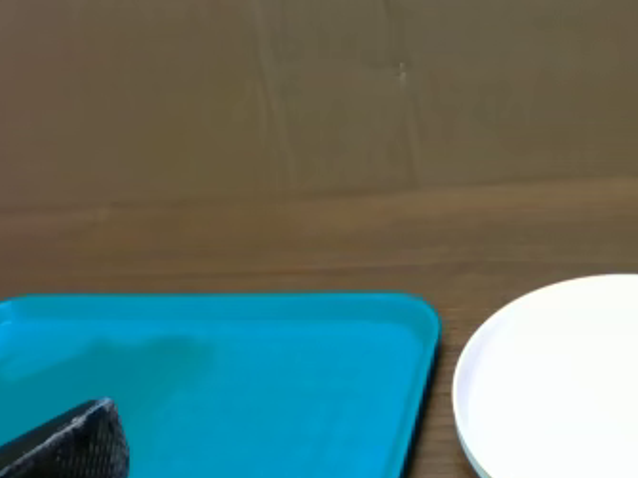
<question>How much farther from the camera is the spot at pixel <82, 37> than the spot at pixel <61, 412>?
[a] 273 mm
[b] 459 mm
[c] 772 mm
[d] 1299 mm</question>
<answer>a</answer>
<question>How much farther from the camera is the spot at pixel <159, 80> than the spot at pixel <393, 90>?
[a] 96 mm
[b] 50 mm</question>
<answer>a</answer>
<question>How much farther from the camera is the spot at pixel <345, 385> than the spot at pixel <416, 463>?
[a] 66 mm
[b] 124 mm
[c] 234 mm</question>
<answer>a</answer>
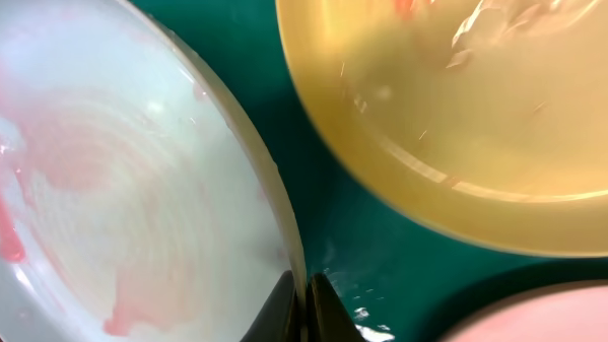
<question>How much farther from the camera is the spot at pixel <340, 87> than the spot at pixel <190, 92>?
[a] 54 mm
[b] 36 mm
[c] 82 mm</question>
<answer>a</answer>
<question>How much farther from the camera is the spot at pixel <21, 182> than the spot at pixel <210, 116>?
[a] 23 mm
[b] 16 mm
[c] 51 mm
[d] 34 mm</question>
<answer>d</answer>
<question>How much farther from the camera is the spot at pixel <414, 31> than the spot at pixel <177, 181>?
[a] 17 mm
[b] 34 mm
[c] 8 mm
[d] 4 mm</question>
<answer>b</answer>
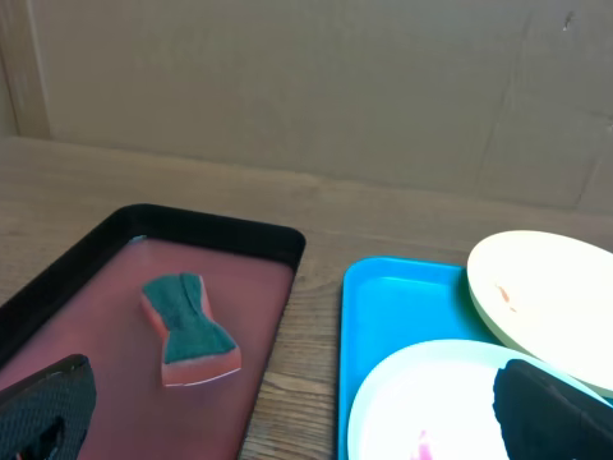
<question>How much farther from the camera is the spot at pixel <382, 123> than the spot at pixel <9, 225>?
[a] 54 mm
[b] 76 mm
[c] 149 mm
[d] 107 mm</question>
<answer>c</answer>
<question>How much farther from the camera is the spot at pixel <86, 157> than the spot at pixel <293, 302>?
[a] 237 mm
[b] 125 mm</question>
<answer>a</answer>
